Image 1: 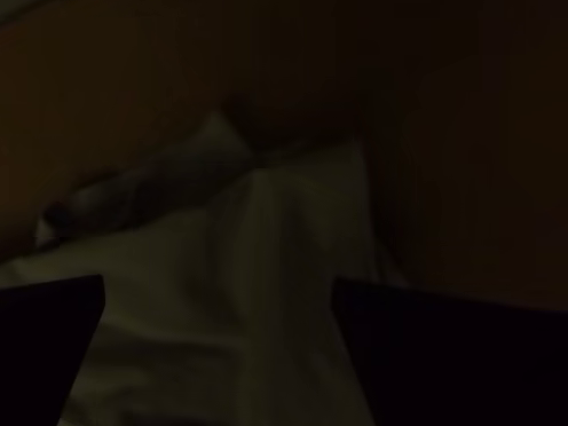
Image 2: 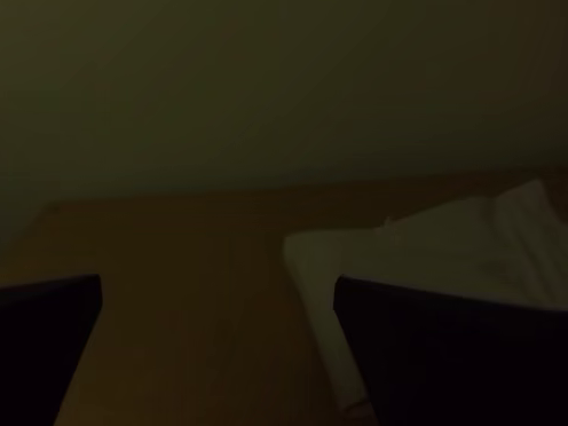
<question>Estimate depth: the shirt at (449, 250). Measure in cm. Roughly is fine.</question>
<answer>35 centimetres.</answer>
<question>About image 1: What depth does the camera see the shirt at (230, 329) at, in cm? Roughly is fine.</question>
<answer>Maybe 22 centimetres.</answer>
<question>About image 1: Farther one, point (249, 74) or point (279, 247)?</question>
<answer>Point (249, 74) is further.</answer>
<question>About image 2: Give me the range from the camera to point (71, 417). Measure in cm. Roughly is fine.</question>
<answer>It's about 20 centimetres away.</answer>
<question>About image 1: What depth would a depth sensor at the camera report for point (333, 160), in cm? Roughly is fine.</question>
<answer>The camera is 23 centimetres from point (333, 160).</answer>
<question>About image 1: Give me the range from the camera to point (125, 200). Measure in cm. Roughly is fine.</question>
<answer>Around 24 centimetres.</answer>
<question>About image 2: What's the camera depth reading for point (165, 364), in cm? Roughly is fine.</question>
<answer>It's about 26 centimetres away.</answer>
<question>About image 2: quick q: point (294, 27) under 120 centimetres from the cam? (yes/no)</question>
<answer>yes</answer>
